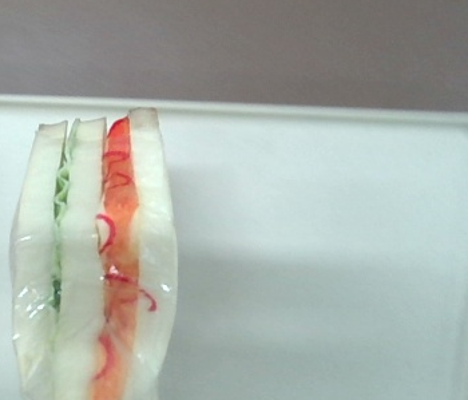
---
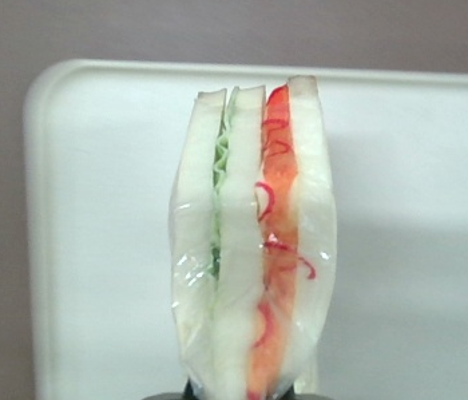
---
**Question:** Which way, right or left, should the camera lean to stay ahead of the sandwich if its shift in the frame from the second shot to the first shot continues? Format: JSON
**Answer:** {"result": "left"}

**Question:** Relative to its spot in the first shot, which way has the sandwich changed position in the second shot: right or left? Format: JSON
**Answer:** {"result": "right"}

